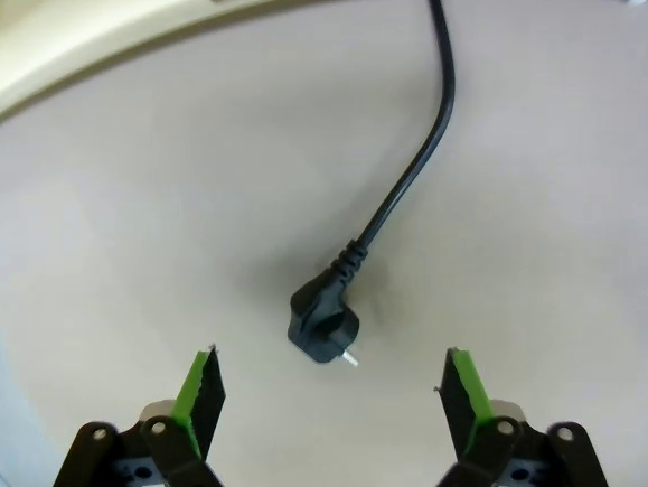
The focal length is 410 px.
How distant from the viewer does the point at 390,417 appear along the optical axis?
25.7 cm

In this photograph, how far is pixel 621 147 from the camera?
0.594 ft

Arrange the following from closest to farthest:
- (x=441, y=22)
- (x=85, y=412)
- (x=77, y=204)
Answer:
(x=441, y=22) < (x=77, y=204) < (x=85, y=412)

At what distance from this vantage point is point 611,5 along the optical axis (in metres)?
0.158

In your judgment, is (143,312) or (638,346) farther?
(143,312)

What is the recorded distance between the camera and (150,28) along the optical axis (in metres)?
0.162

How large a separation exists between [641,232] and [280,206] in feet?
0.722

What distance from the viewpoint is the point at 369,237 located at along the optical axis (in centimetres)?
21.5

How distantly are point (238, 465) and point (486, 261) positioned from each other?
25.4 cm

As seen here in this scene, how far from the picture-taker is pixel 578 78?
177mm

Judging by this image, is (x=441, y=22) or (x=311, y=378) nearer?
(x=441, y=22)

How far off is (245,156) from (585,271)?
21.1 centimetres

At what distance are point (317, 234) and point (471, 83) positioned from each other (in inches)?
4.70

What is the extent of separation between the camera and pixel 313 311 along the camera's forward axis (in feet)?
0.697

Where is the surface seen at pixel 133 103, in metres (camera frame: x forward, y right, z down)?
(0.229, -0.121, -0.090)

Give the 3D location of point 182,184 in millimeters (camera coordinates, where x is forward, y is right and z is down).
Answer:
(238, -87, -37)

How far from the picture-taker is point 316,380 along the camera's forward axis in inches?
10.23

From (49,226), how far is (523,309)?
13.56 inches

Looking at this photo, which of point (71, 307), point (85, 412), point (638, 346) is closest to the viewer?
point (638, 346)

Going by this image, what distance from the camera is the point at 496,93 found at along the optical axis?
0.623 ft

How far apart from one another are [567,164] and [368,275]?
5.15 inches

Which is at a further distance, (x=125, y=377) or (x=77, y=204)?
(x=125, y=377)

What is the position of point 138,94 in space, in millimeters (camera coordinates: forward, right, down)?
(227, -117, -95)
